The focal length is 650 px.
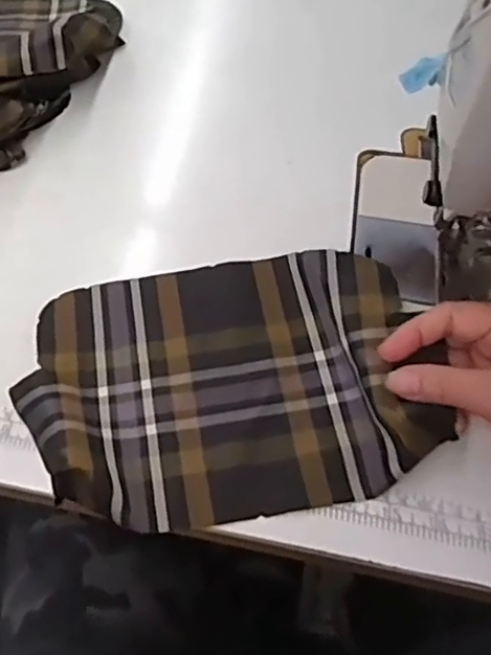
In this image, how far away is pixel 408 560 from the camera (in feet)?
1.258

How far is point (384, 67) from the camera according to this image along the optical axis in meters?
0.534

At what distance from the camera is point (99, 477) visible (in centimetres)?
37.3

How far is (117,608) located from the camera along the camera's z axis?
0.496 m

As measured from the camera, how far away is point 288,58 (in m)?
0.611

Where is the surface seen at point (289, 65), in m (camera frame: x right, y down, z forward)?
(0.042, -0.258, 0.612)

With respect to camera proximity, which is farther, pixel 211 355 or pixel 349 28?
pixel 349 28

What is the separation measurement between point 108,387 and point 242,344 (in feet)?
0.297

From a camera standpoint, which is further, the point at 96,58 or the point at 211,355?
the point at 96,58

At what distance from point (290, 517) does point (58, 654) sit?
8.68 inches

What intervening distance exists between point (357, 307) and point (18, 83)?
30.7cm

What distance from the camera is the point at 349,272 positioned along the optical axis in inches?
17.10

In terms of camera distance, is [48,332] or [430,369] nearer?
[430,369]

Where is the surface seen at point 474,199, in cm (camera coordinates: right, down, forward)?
(12.2, -7.1, 35.6)

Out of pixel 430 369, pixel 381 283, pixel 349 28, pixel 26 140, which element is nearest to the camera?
pixel 430 369

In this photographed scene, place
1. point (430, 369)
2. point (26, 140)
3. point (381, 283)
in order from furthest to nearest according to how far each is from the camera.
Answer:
1. point (26, 140)
2. point (381, 283)
3. point (430, 369)

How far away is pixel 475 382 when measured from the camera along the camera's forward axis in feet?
1.176

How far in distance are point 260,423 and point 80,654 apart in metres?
0.221

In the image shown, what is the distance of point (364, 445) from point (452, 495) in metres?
0.053

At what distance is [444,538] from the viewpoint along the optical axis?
390mm

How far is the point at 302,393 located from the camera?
1.372 feet

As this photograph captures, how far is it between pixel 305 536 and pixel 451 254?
21.0 centimetres

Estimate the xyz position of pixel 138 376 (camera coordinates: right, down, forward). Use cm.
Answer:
(-6.9, 2.8, 42.0)
